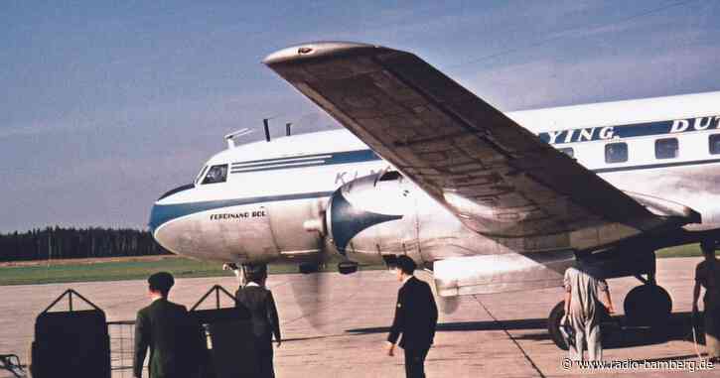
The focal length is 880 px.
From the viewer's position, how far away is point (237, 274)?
18.1 metres

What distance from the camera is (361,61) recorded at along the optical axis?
8.64m

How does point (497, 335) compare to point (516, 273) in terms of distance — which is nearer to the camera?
point (516, 273)

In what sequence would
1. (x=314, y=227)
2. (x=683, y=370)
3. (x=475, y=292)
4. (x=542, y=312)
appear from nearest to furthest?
(x=683, y=370)
(x=475, y=292)
(x=314, y=227)
(x=542, y=312)

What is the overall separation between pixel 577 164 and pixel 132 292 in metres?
24.9

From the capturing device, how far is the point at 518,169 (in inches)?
454

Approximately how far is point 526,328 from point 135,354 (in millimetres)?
10803

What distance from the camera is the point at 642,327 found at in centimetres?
1578

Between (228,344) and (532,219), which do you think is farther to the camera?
(532,219)

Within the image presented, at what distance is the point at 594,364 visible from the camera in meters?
11.6

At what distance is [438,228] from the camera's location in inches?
559

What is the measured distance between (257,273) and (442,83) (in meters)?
3.56

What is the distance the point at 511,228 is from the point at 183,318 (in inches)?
269

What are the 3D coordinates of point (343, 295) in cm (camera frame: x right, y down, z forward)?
(-53, 335, 2764)

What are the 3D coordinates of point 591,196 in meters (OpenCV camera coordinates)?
(3.22, 0.11, 12.19)

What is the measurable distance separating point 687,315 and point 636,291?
288 cm

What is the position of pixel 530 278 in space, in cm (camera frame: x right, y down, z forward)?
(260, 136, 1334)

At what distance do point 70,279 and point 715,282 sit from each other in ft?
139

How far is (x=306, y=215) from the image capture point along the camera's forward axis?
16562 mm

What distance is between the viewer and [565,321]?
11836 mm

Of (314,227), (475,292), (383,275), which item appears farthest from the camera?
(383,275)

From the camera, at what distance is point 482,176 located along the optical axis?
39.1 ft

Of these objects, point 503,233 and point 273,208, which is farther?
point 273,208
